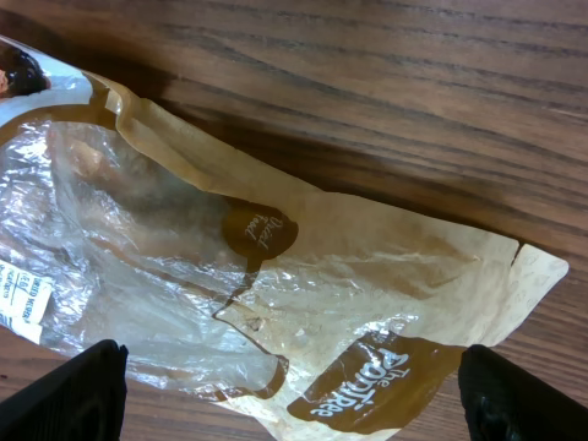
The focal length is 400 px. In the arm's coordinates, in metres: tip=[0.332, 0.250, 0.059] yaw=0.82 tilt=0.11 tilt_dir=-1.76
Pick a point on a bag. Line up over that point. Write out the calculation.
Bag: at (297, 300)
Where the gripper would land: (311, 289)
Error right in the picture ~ -0.004 m
Error up in the picture ~ -0.005 m
Picture right, in the arm's axes = (cos(yaw), sin(yaw)) = (cos(0.82), sin(0.82)) = (0.682, 0.731)
Picture up, in the arm's axes = (-sin(yaw), cos(yaw)) = (-0.731, 0.682)
Move = error right * picture right + error up * picture up = -0.004 * (0.682, 0.731) + (-0.005) * (-0.731, 0.682) = (0.001, -0.006) m
Goal = tip + move = (0.332, 0.250) + (0.001, -0.006) = (0.333, 0.244) m
Length of the move = sqrt(0.001**2 + (-0.006)**2) = 0.006 m
Lined up already (within 0.02 m)? 0.006 < 0.02, so yes
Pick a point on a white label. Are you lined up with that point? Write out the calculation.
White label: at (5, 292)
Where the gripper would land: (311, 289)
Error right in the picture ~ -0.105 m
Error up in the picture ~ -0.011 m
Picture right, in the arm's axes = (cos(yaw), sin(yaw)) = (cos(0.82), sin(0.82)) = (0.682, 0.731)
Picture up, in the arm's axes = (-sin(yaw), cos(yaw)) = (-0.731, 0.682)
Move = error right * picture right + error up * picture up = -0.105 * (0.682, 0.731) + (-0.011) * (-0.731, 0.682) = (-0.064, -0.084) m
Goal = tip + move = (0.332, 0.250) + (-0.064, -0.084) = (0.268, 0.166) m
Length of the move = sqrt((-0.064)**2 + (-0.084)**2) = 0.106 m
Lined up (within 0.02 m)? 0.106 >= 0.02, so no
